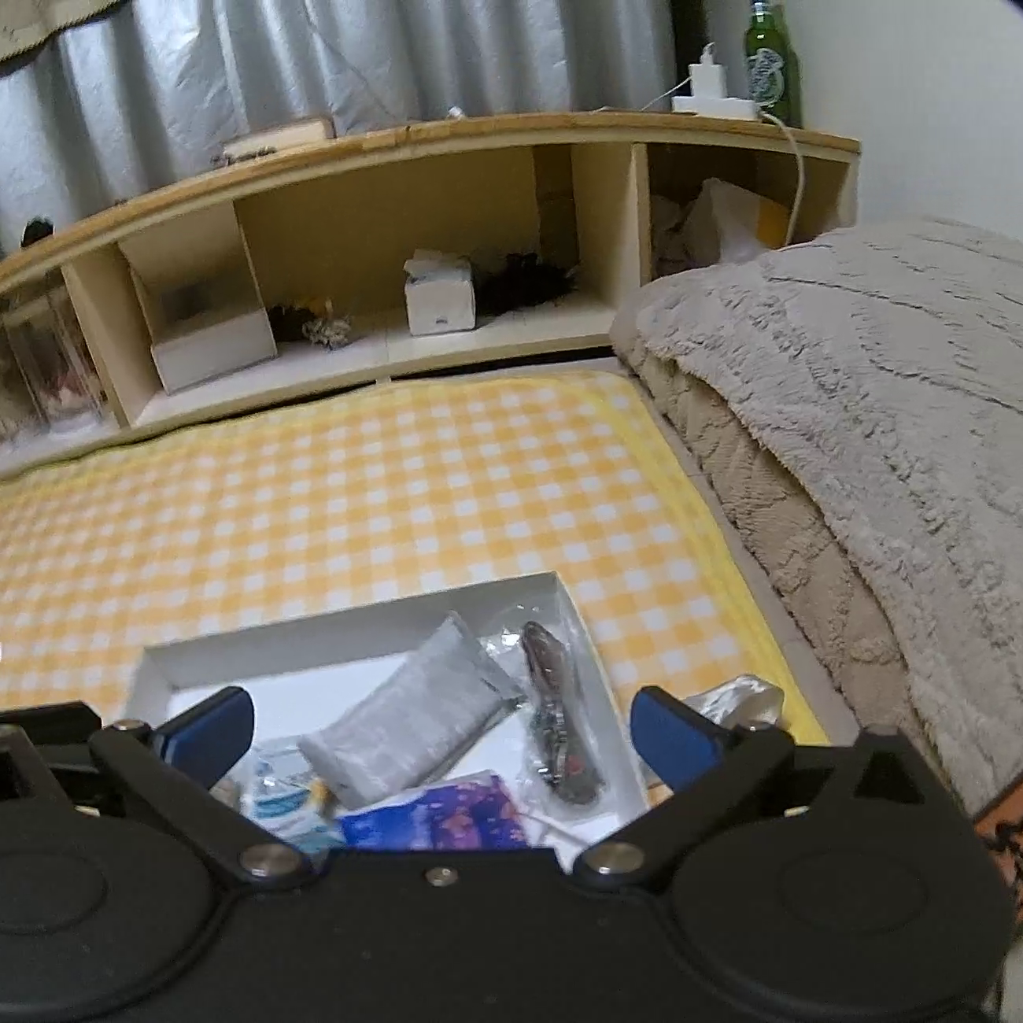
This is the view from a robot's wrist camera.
how wide is the grey pouch seen at (415, 726), more than 1.1 inches?
A) No
B) Yes
B

I'd like the distance from the camera to the tissue box seen at (441, 282).
A) 19 inches
B) 28 inches
B

From where this photo was taken, how far away is the thick beige fluffy blanket seen at (895, 360)?
A) 12 inches
B) 6 inches
A

